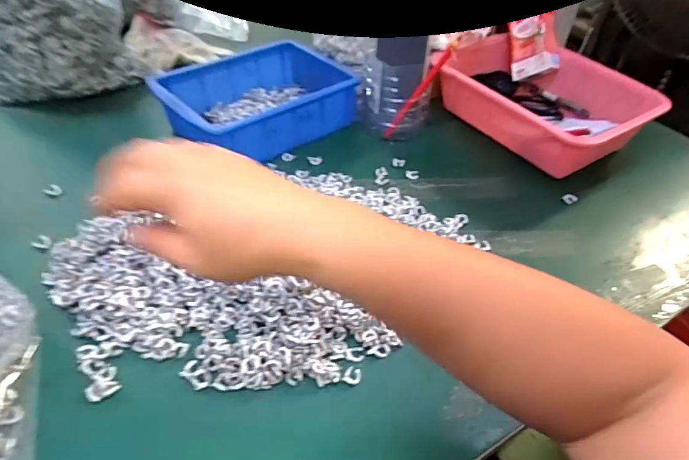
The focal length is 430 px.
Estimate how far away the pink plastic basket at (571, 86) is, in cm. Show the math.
Edge pixels: (451, 57), (626, 144)
True size ≈ 29.3 cm
Size in pixels = sqrt((626 - 451)^2 + (144 - 57)^2) = 195 px
Distance from the camera = focal length * true size / size in pixels = 430 * 29.3 / 195 = 64.6 cm
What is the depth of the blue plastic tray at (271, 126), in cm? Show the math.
Edge pixels: (173, 131), (360, 80)
True size ≈ 28.0 cm
Size in pixels = sqrt((360 - 173)^2 + (131 - 80)^2) = 194 px
Distance from the camera = focal length * true size / size in pixels = 430 * 28.0 / 194 = 62.1 cm
